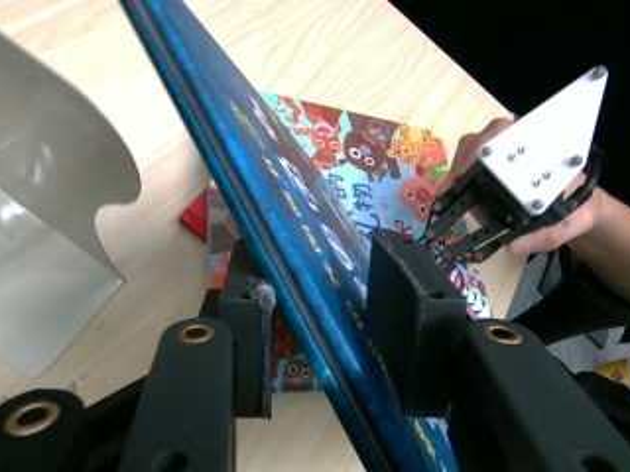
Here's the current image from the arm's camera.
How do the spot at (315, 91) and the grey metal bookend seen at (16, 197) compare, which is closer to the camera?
The grey metal bookend seen at (16, 197)
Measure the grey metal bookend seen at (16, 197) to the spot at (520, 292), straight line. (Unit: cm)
Approximately 156.3cm
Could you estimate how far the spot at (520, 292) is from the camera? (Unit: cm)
Approximately 152.8cm
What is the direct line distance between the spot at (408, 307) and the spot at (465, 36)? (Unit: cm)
Approximately 84.4cm
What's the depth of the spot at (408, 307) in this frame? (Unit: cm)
Approximately 8.0cm
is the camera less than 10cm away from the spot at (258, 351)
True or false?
True
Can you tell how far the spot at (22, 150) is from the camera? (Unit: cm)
Approximately 22.3cm
